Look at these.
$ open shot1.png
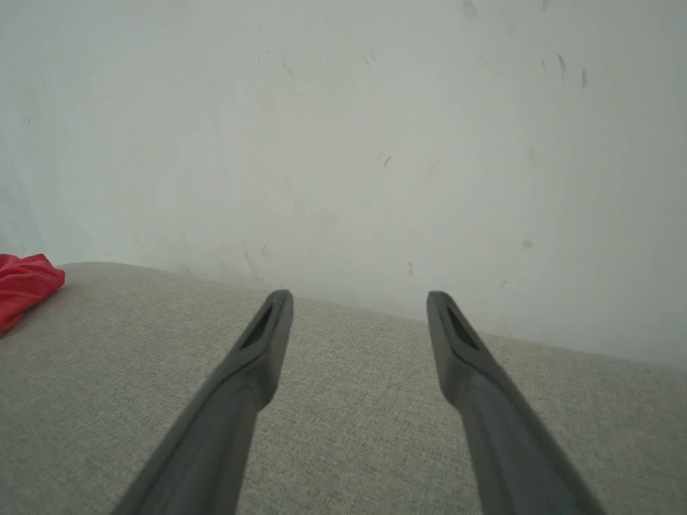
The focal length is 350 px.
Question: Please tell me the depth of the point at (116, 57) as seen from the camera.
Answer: Close to 20.2 inches.

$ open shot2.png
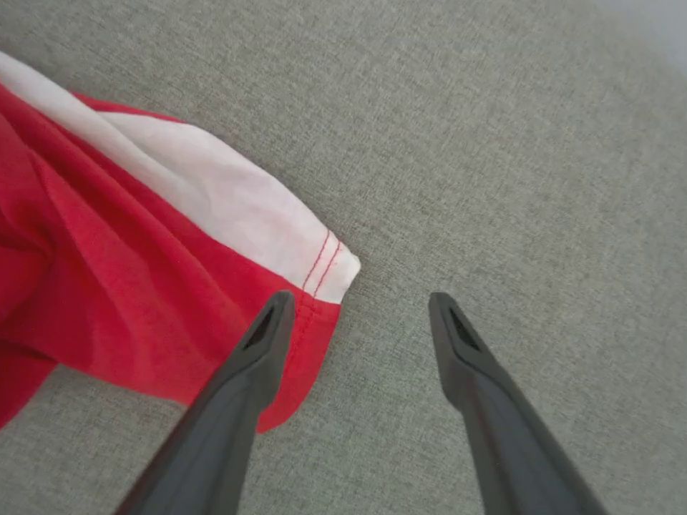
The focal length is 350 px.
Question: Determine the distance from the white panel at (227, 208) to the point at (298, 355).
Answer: The distance is about 2.5 inches.

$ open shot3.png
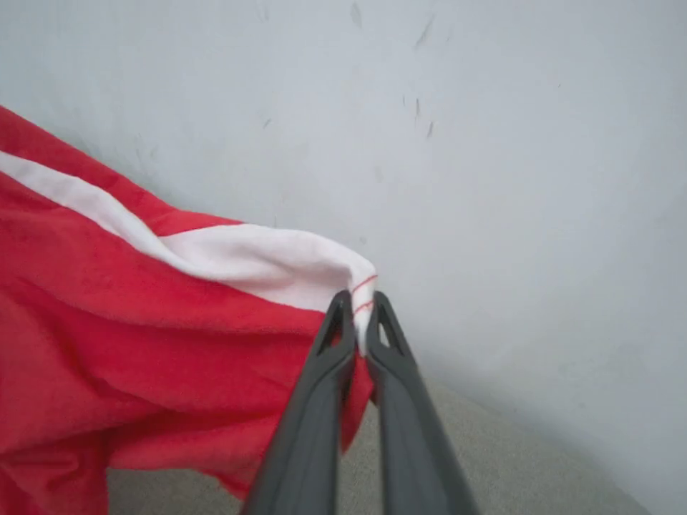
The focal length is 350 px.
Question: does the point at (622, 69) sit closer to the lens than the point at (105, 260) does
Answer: No

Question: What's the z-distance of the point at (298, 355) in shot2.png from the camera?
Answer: Around 5.5 inches.

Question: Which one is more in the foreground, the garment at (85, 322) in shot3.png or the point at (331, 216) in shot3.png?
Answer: The garment at (85, 322) in shot3.png is closer.

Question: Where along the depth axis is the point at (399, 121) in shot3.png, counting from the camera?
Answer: Its depth is about 12.8 inches.

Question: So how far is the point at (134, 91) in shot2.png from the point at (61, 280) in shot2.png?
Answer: It comes to 3.0 inches.

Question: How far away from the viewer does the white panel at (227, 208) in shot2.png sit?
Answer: 5.4 inches.

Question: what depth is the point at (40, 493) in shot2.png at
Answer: The camera is 5.1 inches from the point at (40, 493) in shot2.png.

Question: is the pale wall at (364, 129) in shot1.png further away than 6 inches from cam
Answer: Yes

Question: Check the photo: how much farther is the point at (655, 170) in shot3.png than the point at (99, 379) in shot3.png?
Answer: That's about 3.9 inches.

